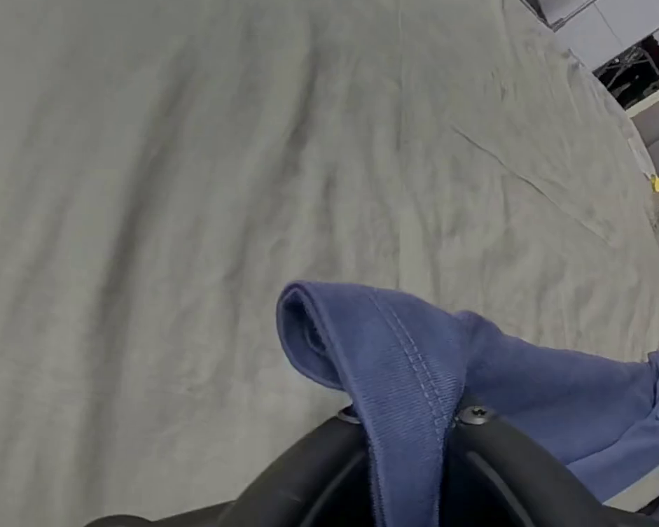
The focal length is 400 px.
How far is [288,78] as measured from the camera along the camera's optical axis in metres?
0.266

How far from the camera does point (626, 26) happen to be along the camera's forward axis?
200.3 cm

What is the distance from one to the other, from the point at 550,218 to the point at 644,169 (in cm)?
81.0

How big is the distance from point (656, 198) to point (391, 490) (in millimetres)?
1146

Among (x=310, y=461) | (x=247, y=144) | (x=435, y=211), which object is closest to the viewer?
(x=310, y=461)

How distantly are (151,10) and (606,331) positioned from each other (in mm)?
558

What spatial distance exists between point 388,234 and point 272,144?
97mm

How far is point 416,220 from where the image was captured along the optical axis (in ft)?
0.942

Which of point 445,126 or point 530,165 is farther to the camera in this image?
point 530,165

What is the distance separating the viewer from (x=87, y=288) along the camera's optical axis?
162 millimetres

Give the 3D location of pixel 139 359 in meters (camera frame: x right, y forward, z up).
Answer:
(-0.086, 0.166, -0.043)

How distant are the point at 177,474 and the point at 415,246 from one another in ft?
0.680

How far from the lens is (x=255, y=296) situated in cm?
20.5

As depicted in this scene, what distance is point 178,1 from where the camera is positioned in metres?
0.232

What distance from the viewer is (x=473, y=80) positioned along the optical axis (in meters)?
0.435

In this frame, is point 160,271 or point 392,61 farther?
point 392,61

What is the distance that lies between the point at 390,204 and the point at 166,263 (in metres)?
0.159

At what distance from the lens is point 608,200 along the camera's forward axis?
583mm

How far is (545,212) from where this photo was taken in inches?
16.20

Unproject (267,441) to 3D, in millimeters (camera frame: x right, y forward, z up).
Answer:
(-33, 183, -86)

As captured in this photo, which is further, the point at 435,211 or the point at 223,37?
the point at 435,211

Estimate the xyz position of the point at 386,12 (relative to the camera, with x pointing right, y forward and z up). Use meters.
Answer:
(0.053, 0.379, 0.277)

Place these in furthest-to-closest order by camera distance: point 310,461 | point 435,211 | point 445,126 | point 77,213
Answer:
point 445,126, point 435,211, point 77,213, point 310,461
